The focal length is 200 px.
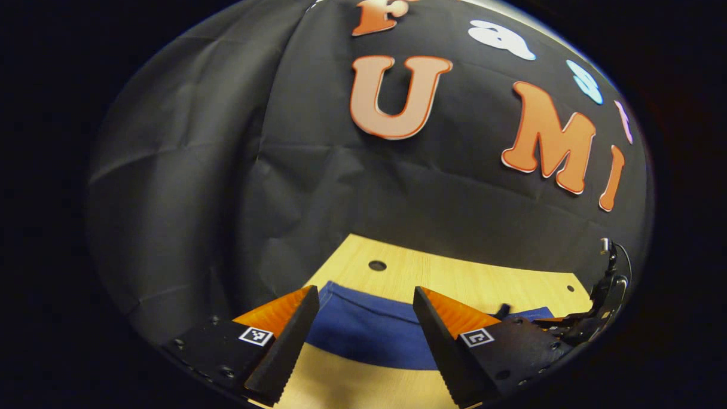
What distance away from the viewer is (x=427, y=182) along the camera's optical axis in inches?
23.31

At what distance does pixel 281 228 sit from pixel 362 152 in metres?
0.475

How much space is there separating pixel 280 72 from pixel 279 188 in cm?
54.0

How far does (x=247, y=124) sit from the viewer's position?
1.653ft

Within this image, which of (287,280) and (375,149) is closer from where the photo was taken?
(375,149)

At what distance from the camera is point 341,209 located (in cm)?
78.0

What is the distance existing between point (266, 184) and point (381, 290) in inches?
23.46

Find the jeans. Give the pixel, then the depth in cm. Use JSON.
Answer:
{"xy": [367, 332], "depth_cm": 33.7}

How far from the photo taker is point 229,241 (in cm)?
56.4

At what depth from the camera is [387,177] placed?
2.111 ft

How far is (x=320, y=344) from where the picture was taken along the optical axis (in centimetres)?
28.2

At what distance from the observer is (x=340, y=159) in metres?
0.674

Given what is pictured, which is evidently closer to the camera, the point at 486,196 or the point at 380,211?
the point at 486,196

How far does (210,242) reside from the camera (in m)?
0.453

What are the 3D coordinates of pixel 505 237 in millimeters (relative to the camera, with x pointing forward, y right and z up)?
(559, 518, -134)

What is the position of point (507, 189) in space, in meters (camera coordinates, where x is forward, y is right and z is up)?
(0.482, 0.451, 0.057)

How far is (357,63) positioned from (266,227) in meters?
0.781

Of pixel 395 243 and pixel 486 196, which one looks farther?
pixel 395 243
